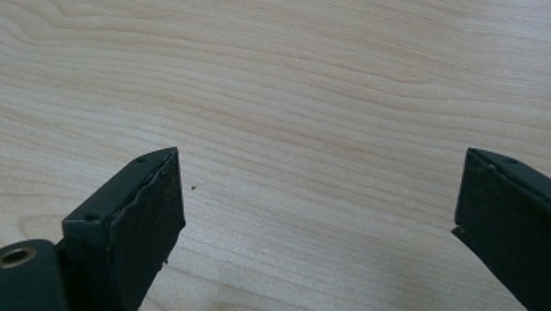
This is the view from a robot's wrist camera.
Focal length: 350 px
So how far away from us is the spot at column 511, row 276 in this picture? Answer in a sentence. Answer: From the viewpoint of this photo, the spot at column 511, row 276 is 7.5 cm away.
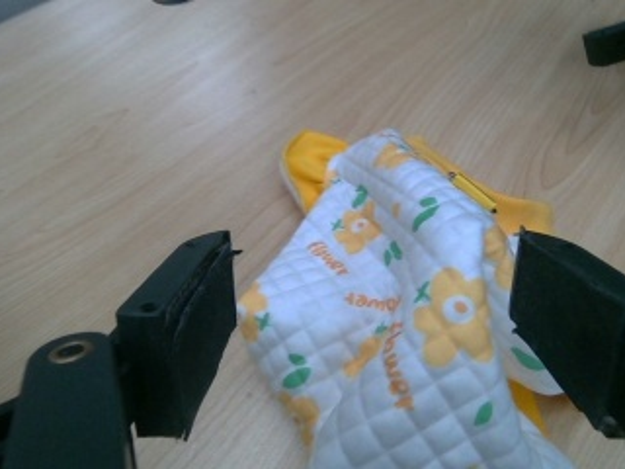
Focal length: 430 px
So how far away from us is the spot at column 41, row 274 in this picture? Answer in a sentence. Answer: From the viewpoint of this photo, the spot at column 41, row 274 is 24.5 cm away.
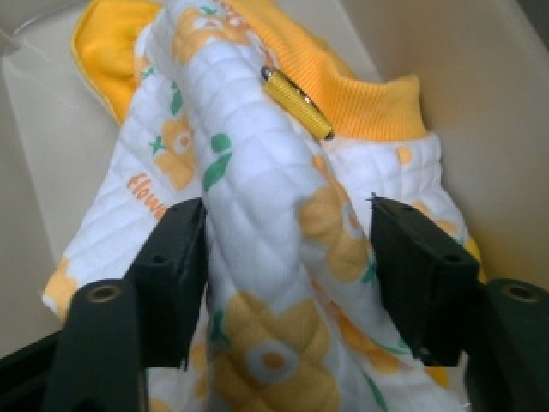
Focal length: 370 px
So how far away from us is the spot at column 328, row 381 in this picture? Answer in a sentence. Answer: From the viewpoint of this photo, the spot at column 328, row 381 is 7.2 cm away.
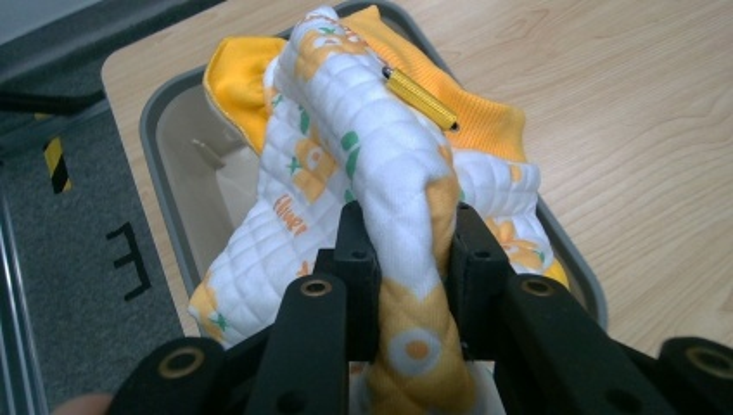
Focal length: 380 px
So how far away from us is the spot at column 52, row 270 in this picture? Answer in a sentence. Answer: From the viewpoint of this photo, the spot at column 52, row 270 is 94.5 cm away.
